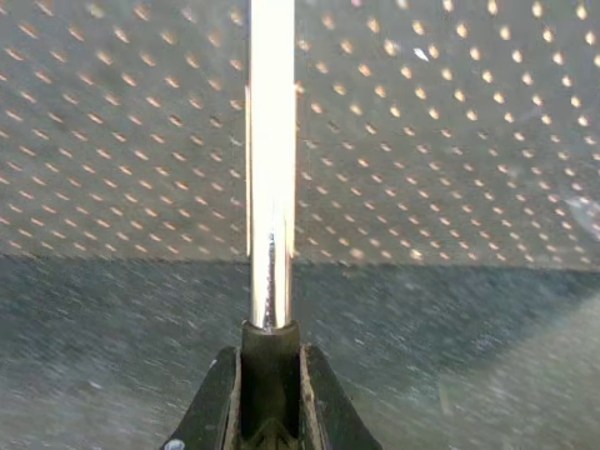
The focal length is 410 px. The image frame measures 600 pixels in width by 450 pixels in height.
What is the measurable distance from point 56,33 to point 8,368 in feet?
0.740

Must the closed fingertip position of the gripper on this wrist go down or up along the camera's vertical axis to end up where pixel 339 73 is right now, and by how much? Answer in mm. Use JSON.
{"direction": "up", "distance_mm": 127}

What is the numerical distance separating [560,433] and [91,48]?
39.2 cm

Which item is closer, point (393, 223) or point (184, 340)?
point (184, 340)

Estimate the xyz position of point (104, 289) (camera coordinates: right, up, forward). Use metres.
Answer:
(-0.161, -0.053, 0.325)

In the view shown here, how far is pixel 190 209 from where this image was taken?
320 mm

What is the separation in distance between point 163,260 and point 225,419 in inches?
11.96

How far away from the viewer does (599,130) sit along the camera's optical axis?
30.7 cm

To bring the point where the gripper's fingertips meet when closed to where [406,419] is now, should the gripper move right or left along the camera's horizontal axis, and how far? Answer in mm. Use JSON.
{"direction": "right", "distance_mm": 79}

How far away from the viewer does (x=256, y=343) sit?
8.9 centimetres

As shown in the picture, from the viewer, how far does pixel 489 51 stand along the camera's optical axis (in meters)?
0.263

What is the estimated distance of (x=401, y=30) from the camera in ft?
0.816

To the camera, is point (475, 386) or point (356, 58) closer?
point (356, 58)

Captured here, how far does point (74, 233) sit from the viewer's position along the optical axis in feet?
1.070

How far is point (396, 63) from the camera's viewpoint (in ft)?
0.857

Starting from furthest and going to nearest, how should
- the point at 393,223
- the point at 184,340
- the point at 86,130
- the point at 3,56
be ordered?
the point at 393,223 > the point at 184,340 > the point at 86,130 > the point at 3,56

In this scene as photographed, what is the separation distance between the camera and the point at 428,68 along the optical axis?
265 mm

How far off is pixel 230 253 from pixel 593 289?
1.069 ft

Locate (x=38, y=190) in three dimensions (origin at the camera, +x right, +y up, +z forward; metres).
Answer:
(-0.200, 0.026, 0.297)

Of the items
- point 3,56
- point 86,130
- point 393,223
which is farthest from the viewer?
point 393,223

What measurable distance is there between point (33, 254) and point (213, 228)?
0.532ft

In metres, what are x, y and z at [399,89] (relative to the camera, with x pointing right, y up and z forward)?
(0.064, 0.088, 0.272)

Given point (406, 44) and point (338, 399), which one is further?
point (406, 44)

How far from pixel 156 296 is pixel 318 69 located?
21.2 cm

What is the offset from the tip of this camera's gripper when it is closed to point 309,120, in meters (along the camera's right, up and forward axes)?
(0.013, 0.102, 0.182)

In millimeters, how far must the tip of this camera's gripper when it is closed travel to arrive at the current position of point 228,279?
253

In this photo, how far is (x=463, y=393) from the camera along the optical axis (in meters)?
0.299
